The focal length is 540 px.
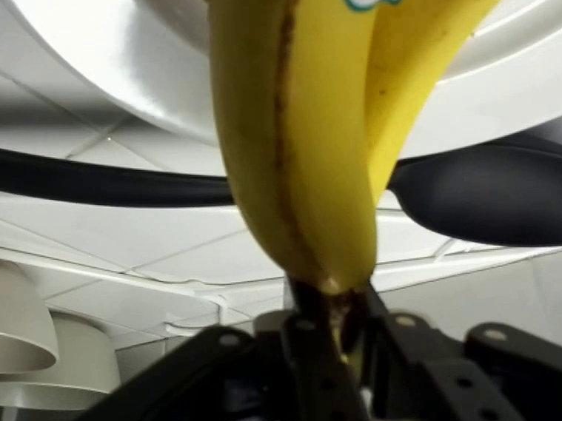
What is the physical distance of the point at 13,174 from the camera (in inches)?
7.97

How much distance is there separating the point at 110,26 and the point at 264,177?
0.069 m

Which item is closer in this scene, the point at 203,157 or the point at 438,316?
the point at 203,157

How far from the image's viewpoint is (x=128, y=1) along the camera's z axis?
147 mm

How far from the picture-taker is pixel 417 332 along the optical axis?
0.412ft

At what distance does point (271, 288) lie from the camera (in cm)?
40.0

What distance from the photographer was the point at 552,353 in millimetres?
118

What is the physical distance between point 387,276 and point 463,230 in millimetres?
115

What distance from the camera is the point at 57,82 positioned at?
0.200 meters

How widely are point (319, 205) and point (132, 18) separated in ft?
0.254

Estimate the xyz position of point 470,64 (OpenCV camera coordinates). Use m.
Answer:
(0.061, -0.047, 0.185)

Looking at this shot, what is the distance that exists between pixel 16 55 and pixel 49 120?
0.037 metres

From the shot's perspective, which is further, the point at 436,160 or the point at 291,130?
the point at 436,160

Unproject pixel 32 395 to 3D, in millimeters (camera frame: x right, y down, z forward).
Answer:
(-226, 169, 471)

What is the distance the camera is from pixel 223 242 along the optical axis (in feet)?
1.084

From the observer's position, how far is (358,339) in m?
0.149

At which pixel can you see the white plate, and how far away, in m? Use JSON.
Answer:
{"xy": [154, 88], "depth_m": 0.174}

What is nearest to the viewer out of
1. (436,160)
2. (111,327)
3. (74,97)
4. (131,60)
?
(131,60)
